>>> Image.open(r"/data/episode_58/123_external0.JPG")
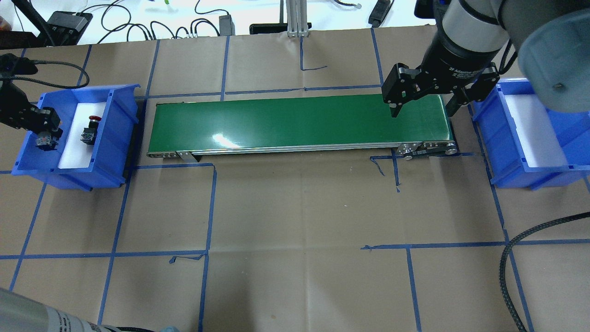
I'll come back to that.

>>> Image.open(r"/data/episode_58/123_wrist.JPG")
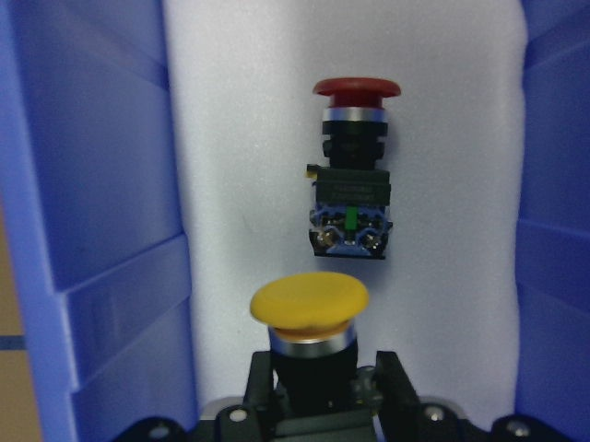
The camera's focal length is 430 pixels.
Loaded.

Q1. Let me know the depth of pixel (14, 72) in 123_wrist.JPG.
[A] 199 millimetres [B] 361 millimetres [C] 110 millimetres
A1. C

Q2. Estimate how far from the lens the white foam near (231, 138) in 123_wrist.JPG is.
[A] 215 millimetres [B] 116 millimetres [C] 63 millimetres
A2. A

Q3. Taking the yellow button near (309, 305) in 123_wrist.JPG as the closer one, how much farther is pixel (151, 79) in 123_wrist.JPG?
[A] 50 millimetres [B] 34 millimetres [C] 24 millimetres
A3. A

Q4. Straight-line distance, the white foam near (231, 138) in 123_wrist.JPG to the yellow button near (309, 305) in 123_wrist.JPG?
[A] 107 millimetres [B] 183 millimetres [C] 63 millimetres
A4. A

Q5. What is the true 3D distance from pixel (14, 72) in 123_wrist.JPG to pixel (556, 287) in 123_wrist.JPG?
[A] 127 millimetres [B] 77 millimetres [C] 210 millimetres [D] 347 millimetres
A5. C

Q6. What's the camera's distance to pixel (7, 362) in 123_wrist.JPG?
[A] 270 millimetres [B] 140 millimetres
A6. A

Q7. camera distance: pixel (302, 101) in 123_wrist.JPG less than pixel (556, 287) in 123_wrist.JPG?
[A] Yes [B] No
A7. B

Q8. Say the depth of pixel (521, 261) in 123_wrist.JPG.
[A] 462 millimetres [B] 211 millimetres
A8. B

